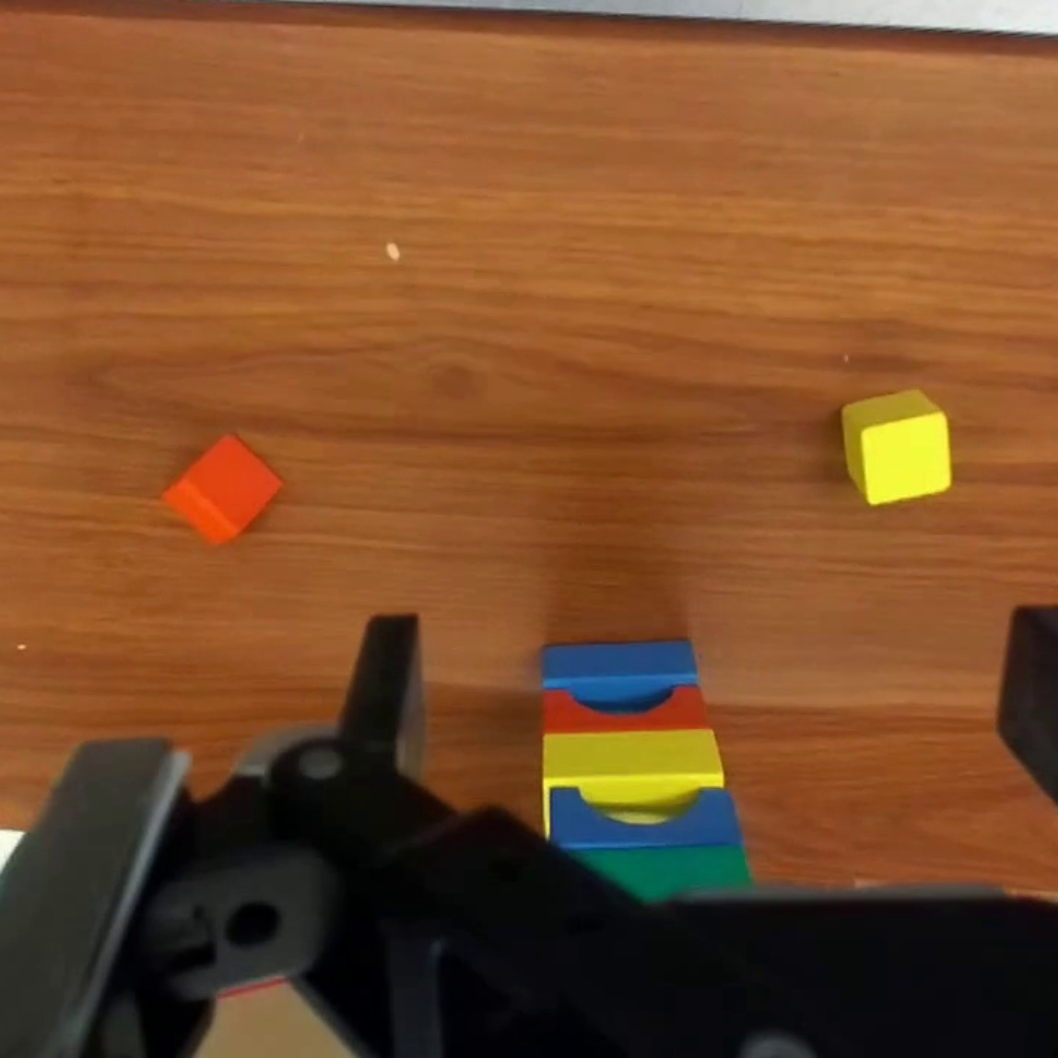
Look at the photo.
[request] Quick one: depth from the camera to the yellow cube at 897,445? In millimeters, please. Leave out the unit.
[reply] 375
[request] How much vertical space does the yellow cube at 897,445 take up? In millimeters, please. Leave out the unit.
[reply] 30
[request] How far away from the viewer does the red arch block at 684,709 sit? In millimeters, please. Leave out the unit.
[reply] 398
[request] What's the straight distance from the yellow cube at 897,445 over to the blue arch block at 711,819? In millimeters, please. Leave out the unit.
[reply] 143
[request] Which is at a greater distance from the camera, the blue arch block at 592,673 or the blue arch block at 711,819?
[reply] blue arch block at 592,673
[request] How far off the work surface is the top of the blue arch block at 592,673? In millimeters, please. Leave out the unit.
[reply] 31
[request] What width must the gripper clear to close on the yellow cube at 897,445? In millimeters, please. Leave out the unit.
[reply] 34
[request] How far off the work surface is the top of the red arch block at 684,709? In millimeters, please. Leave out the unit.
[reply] 55
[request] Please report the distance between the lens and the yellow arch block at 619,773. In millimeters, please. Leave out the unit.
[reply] 364
